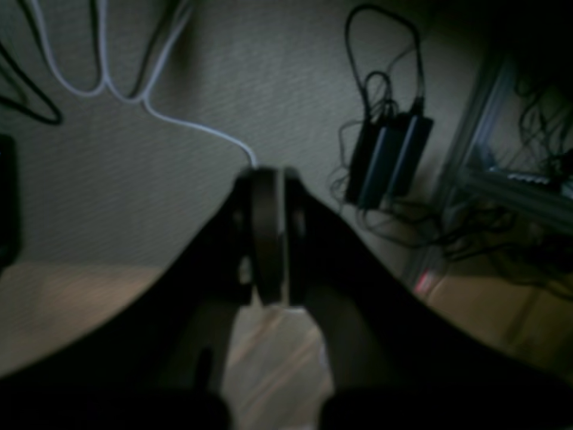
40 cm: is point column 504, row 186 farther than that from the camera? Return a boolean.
True
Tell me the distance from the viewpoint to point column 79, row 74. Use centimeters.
46.1
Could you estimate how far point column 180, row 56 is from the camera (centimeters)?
49.7
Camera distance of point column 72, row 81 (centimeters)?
46.0
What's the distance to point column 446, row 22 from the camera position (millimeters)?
642
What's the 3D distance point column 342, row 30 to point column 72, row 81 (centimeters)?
44.6
